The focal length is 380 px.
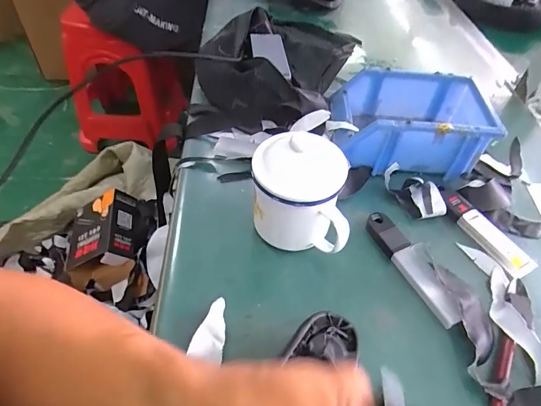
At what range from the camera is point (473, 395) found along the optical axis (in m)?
0.302

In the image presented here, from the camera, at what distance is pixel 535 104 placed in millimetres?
593

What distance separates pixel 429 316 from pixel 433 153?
0.195 metres

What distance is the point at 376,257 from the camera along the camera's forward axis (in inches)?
15.11

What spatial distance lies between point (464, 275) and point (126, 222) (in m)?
0.617

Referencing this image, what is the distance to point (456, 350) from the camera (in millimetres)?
325

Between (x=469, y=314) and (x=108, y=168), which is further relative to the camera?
(x=108, y=168)

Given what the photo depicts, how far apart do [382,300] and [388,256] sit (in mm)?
49

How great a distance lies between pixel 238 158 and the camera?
17.95 inches

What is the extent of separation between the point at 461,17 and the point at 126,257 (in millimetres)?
886

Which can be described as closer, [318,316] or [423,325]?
[318,316]

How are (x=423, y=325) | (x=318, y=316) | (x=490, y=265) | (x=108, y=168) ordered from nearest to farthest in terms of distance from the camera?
(x=318, y=316) → (x=423, y=325) → (x=490, y=265) → (x=108, y=168)

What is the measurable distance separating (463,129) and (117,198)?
616mm

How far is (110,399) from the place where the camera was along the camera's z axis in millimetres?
206

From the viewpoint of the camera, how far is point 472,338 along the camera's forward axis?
1.037 feet

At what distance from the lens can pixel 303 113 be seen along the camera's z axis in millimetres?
470

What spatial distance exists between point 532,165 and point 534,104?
0.096m

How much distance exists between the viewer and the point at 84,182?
930 mm

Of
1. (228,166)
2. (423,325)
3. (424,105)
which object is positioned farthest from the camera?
(424,105)

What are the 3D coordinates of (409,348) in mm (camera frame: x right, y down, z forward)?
(120, 126, 330)

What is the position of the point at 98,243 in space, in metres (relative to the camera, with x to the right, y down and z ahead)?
(-0.317, 0.075, 0.707)

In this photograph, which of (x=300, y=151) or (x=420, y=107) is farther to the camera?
(x=420, y=107)

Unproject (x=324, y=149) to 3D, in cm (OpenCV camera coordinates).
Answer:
(4.6, -4.6, 32.4)
